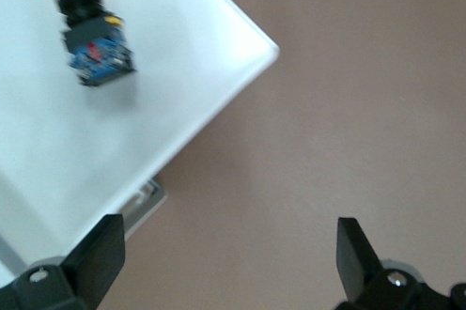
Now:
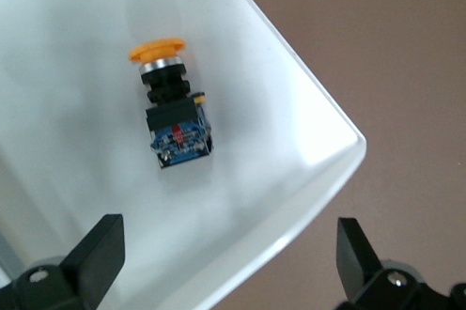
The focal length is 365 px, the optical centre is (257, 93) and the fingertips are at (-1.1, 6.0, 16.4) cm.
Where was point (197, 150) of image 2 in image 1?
[114, 65]
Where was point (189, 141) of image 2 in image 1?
[106, 57]
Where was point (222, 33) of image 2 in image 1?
out of view
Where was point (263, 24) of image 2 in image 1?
out of view
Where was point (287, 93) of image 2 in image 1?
[200, 13]
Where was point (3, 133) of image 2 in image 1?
out of view
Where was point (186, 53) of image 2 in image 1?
out of view
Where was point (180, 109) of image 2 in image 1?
[93, 28]
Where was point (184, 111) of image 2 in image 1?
[97, 29]
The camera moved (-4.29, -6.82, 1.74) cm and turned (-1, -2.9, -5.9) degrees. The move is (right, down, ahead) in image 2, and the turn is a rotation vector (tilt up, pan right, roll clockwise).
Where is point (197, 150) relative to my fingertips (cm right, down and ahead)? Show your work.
Match in image 1: (114, 65)
Lens distortion: small
Corrected for the turn = (114, 65) rotated by (1, 2.9, 5.9) degrees = (139, 46)
Parallax in y = 46 - 150 = -104 px
Pixels from centre = 46 - 93 = -47 px
Depth = (focal length * move down - pixels from centre * move ahead) / parallax = (365 * (-6.82) - (-47) * 1.74) / (-104) = (-2489.3 - (-81.78)) / (-104) = -2407.52 / (-104) = 23.1 cm
Right of the camera = (x - centre x) * depth / focal length = (197 - 257) * 23.1 / 365 = -3.8 cm
Down from the camera = (y - centre y) * depth / focal length = (150 - 93) * 23.1 / 365 = 3.6 cm
From the fingertips = (right, down, depth) - fingertips = (-3.8, 3.6, 23.1) - (-1.1, 6.0, 16.4) = (-2.7, -2.4, 6.7) cm
Between the fingers? no
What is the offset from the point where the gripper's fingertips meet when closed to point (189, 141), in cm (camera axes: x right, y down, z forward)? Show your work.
Match in image 1: (106, 57)
Lens distortion: small
Corrected for the turn = (106, 57) rotated by (1, 2.9, 5.9) degrees = (132, 37)
Parallax in y = 37 - 141 = -104 px
Pixels from centre = 37 - 93 = -56 px
Depth = (focal length * move down - pixels from centre * move ahead) / parallax = (365 * (-6.82) - (-56) * 1.74) / (-104) = (-2489.3 - (-97.44)) / (-104) = -2391.86 / (-104) = 23.0 cm
Right of the camera = (x - centre x) * depth / focal length = (189 - 257) * 23.0 / 365 = -4.3 cm
Down from the camera = (y - centre y) * depth / focal length = (141 - 93) * 23.0 / 365 = 3.0 cm
From the fingertips = (right, down, depth) - fingertips = (-4.3, 3.0, 23.0) - (-1.1, 6.0, 16.4) = (-3.2, -3.0, 6.6) cm
Between the fingers? no
